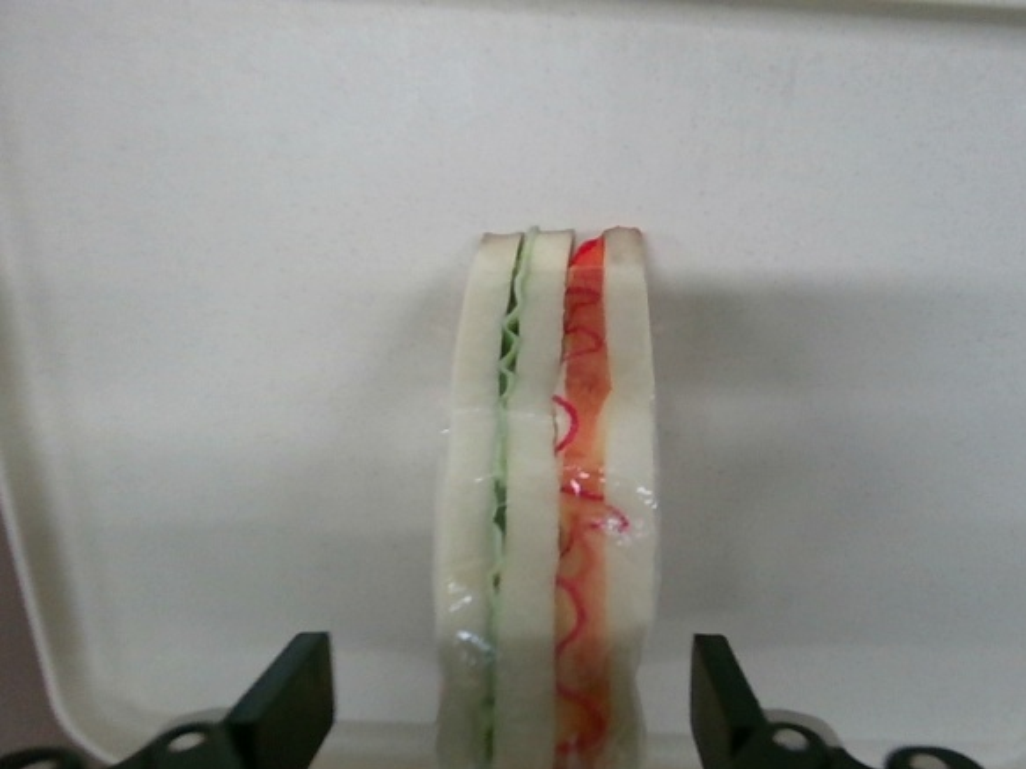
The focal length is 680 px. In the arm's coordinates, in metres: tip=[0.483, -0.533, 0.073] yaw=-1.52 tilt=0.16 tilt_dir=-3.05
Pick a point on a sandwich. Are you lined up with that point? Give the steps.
Sandwich: pixel (548, 527)
Spot straight below the gripper: (517, 650)
Gap right in the image ~ 0.009 m
Gap up in the image ~ 0.038 m
Image right, in the arm's axes = (cos(yaw), sin(yaw)) = (cos(-1.52), sin(-1.52)) = (0.051, -0.999)
Image up, in the arm's axes = (-sin(yaw), cos(yaw)) = (0.999, 0.051)
Move = gap right * image right + gap up * image up = 0.009 * (0.051, -0.999) + 0.038 * (0.999, 0.051) = (0.038, -0.007) m
Target = tip + move = (0.483, -0.533) + (0.038, -0.007) = (0.521, -0.540) m
Length of the move = sqrt(0.038**2 + (-0.007)**2) = 0.039 m
Lined up (within 0.02 m)? 0.039 >= 0.02, so no
